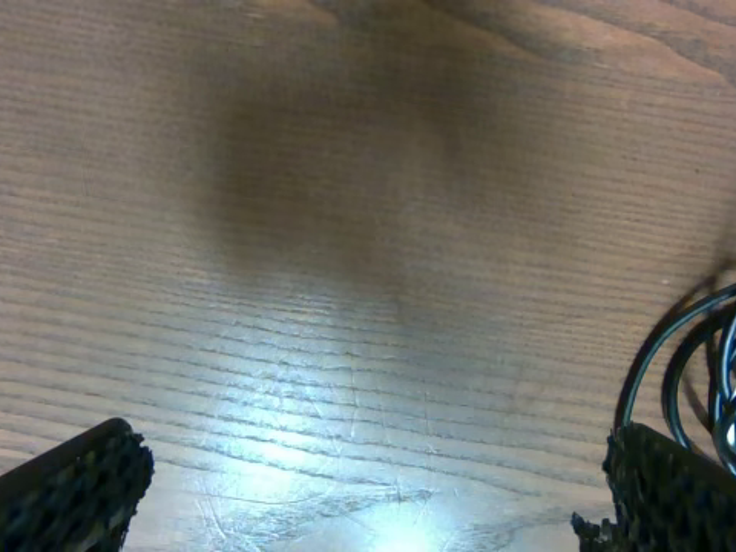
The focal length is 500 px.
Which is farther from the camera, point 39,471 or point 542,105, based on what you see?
point 542,105

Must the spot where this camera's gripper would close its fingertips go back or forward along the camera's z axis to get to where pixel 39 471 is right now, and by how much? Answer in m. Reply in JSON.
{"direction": "back", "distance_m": 0.023}

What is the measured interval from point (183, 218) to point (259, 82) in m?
0.06

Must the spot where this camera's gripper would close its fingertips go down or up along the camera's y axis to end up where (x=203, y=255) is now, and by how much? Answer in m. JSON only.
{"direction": "up", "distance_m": 0.042}

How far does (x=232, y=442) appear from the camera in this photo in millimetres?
202

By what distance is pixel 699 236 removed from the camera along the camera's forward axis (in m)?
0.20

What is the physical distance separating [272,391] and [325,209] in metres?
0.08

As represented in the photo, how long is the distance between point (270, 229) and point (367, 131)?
5.4 centimetres

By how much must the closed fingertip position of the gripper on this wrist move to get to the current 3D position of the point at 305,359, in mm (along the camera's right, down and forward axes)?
(-26, 0, 106)

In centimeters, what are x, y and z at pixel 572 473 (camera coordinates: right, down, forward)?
(8.8, 8.5, 21.1)

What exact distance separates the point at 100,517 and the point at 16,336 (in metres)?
0.14

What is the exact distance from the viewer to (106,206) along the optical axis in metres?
0.19

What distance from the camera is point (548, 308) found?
0.20 m

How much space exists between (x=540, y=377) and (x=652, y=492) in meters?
0.12

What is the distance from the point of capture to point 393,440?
0.21m

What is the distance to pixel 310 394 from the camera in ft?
0.66

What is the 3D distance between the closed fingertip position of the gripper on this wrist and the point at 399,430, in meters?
0.12

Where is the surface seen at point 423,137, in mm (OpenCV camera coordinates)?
(22, -55, 196)

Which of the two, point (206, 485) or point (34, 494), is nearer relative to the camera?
point (34, 494)

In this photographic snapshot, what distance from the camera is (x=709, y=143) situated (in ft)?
0.66

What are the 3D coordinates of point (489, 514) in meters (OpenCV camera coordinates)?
(0.052, 0.102, 0.211)

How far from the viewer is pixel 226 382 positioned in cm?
20.0

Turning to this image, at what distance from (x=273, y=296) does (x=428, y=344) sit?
6.5cm

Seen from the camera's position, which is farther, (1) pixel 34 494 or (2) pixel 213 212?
(2) pixel 213 212

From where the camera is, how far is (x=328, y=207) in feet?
0.64
